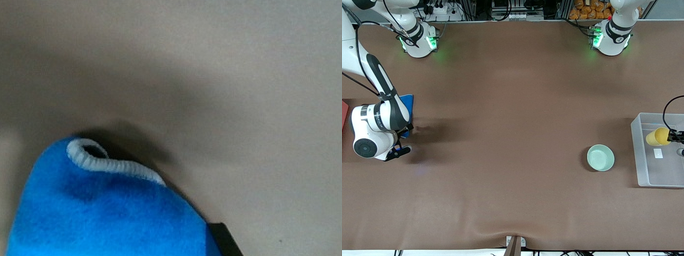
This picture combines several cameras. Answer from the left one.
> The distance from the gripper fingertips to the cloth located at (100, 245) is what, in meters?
0.014 m.
